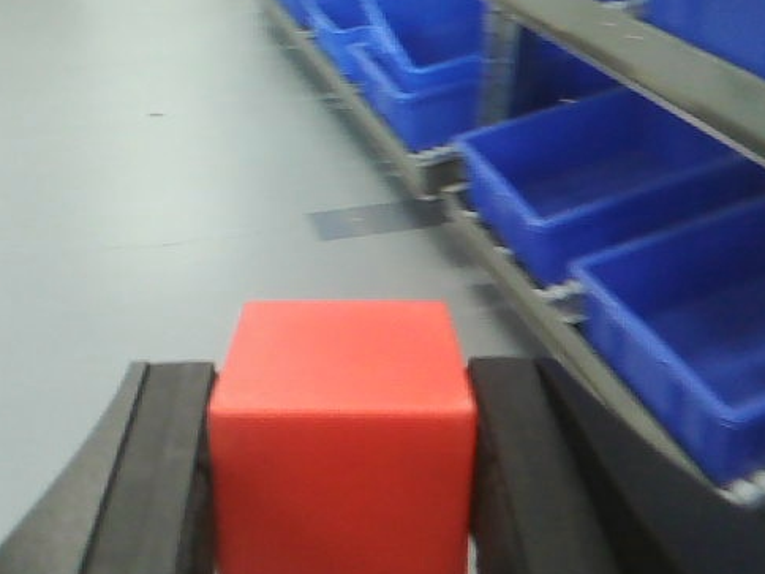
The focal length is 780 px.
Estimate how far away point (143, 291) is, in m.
1.742
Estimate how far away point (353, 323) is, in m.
0.123
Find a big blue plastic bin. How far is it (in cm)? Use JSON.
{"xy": [716, 315], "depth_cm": 123.6}
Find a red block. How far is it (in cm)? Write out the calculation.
Location: (345, 413)
Edges: (212, 454), (473, 454)
Span in pixels = 473 - 212 = 261 px
Physical span: about 3.2 cm
Distance = focal length * physical span / span in pixels = 780 * 3.2 / 261 = 9.6 cm
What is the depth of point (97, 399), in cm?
146.6
